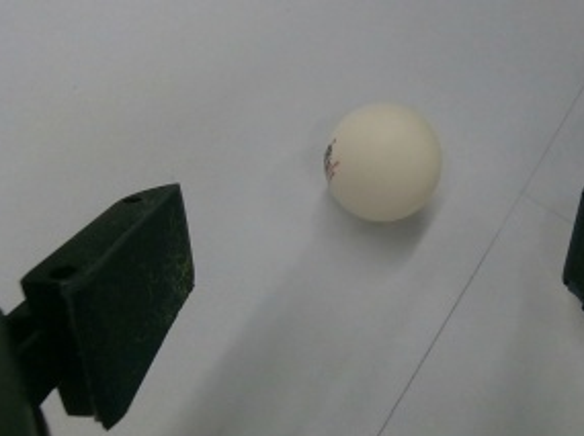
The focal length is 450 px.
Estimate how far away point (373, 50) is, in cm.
20.8
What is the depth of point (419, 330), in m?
0.150
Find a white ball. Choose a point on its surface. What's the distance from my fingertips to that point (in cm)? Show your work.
Where the fingertips would meet: at (369, 226), depth ≈ 10.8 cm
White ball: at (382, 158), depth ≈ 13.6 cm
Ahead = object depth − fingertip depth = 13.6 − 10.8 = 2.8 cm
Right of the fingertips ≈ 0.5 cm
Down from the fingertips ≈ -2.2 cm
Total distance = √(ahead² + right² + down²) = √(2.8² + 0.5² + (-2.2)²) = 3.6 cm
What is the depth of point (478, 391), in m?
0.144
